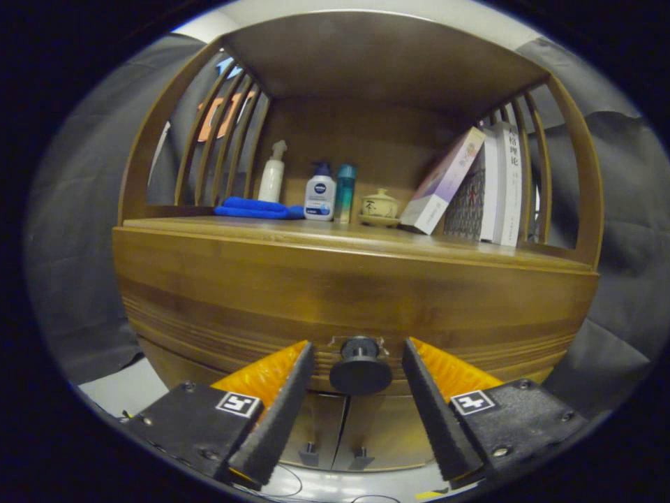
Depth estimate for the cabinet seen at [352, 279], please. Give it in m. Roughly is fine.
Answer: 0.14 metres
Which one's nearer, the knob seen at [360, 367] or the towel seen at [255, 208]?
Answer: the knob
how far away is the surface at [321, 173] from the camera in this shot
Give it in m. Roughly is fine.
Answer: 0.42 metres
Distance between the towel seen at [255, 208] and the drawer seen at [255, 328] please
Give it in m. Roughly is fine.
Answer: 0.25 metres
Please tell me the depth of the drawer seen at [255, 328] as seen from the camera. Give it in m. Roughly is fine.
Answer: 0.15 metres
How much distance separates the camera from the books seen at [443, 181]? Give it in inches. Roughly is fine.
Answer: 12 inches
